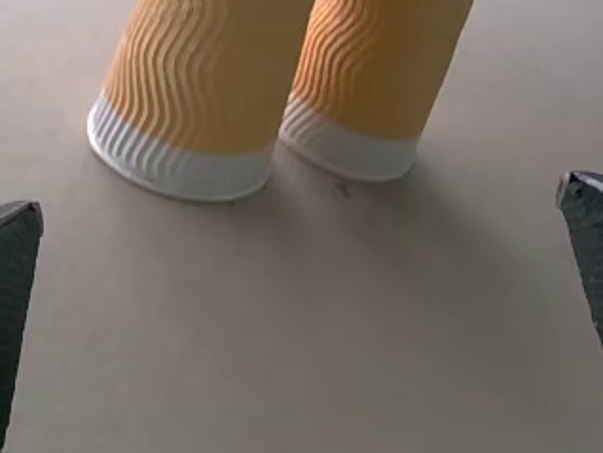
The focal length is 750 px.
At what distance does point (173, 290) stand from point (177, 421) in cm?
4.5

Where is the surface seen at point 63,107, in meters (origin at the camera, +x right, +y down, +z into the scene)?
(-0.087, -0.044, 0.266)

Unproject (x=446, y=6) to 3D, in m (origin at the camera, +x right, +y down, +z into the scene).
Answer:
(0.054, -0.082, 0.280)

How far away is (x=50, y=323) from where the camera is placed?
0.190 m

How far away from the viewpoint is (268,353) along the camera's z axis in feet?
0.699

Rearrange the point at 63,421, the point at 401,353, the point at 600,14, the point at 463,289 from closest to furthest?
1. the point at 63,421
2. the point at 401,353
3. the point at 463,289
4. the point at 600,14

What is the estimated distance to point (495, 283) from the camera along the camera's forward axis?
28.3 centimetres

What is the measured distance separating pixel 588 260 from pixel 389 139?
208 mm

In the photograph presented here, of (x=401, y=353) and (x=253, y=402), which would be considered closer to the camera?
(x=253, y=402)

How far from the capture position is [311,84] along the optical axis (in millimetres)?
300

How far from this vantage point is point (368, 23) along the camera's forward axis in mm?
281

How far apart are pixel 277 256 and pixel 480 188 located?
126 millimetres

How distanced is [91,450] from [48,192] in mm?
92

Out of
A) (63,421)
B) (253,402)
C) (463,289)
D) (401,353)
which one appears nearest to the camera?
(63,421)

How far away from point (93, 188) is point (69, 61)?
0.079m

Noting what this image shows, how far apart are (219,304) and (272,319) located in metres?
0.016

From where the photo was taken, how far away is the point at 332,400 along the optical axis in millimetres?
209

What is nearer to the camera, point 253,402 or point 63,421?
point 63,421

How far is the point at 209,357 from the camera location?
20.3 centimetres

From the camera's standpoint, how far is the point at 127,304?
0.205 meters

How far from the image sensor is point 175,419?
0.599 feet

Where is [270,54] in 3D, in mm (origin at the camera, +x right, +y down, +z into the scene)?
(-10, -56, 241)

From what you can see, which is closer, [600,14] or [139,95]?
[139,95]
